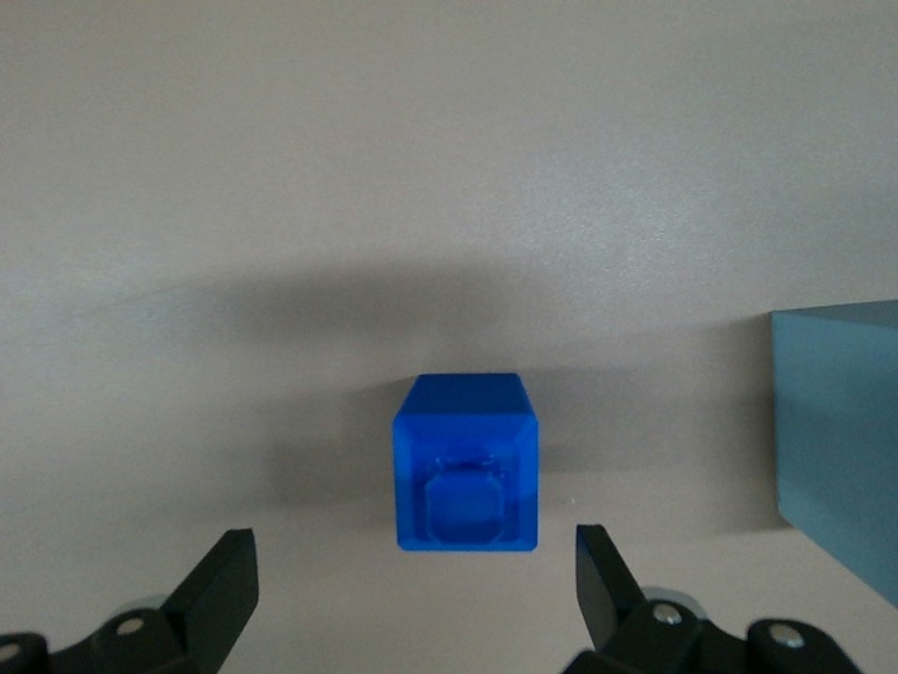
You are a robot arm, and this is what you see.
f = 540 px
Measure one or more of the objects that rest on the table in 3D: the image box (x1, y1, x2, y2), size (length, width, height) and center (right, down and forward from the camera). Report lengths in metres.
blue plastic block: [393, 374, 537, 550]; [0.046, 0.044, 0.079]; [0.007, 0.040, 0.203] m

